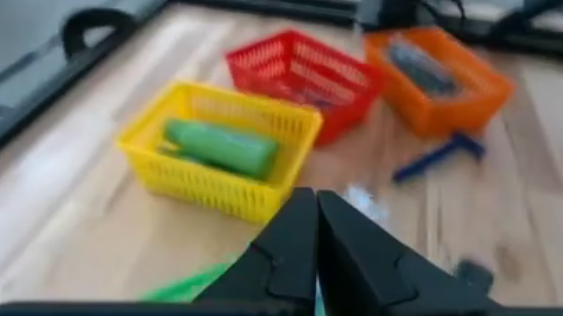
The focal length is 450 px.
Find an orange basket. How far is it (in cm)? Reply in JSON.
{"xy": [437, 117], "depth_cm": 46.3}
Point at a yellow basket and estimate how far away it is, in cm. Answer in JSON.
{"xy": [248, 198], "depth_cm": 36.1}
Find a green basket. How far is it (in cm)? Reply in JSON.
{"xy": [183, 288], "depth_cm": 27.5}
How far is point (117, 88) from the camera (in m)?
0.54
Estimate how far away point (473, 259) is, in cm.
36.5
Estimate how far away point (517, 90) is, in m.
0.58
